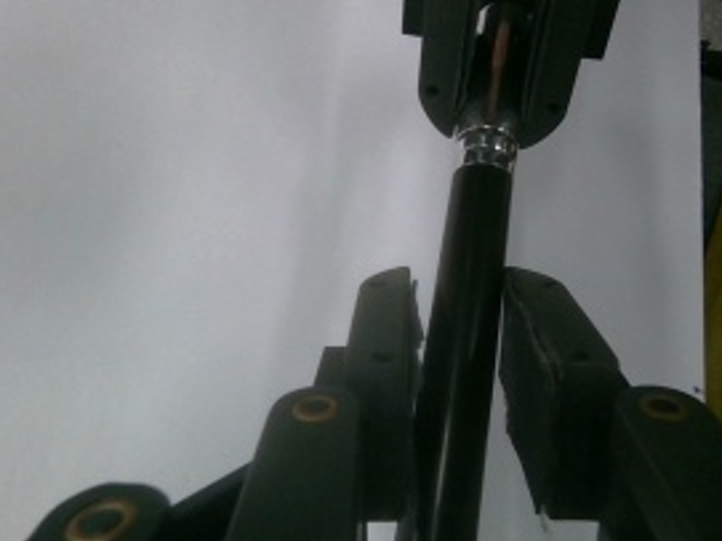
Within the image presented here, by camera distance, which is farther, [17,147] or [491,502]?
[17,147]

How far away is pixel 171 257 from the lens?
0.169 metres

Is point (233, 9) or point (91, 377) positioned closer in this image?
point (91, 377)

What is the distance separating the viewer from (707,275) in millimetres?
250

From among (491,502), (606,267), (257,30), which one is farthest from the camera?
(257,30)

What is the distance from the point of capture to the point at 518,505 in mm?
149

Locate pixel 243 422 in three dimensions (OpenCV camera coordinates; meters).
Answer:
(-0.031, 0.040, 0.155)

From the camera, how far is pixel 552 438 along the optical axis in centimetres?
6.9

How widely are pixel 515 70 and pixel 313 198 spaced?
7.7 cm

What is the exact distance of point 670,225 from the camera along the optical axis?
0.173m

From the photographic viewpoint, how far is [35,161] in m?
0.178

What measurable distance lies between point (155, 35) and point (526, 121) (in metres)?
0.136

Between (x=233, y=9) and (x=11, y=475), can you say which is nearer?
(x=11, y=475)

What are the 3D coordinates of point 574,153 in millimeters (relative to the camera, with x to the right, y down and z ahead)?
(68, -38, 181)

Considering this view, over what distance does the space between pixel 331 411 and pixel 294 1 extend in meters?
0.170

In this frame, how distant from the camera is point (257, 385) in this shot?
0.158 metres

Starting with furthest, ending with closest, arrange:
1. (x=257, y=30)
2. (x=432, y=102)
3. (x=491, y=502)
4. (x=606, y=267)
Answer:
(x=257, y=30) > (x=606, y=267) > (x=491, y=502) > (x=432, y=102)

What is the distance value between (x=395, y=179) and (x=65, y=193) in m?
0.097

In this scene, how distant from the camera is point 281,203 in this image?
0.175 metres

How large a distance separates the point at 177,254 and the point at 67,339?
0.120 feet

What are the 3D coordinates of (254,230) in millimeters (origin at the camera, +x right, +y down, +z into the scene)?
(-31, -12, 172)

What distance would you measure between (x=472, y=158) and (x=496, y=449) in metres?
0.087

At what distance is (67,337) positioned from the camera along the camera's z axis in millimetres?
162
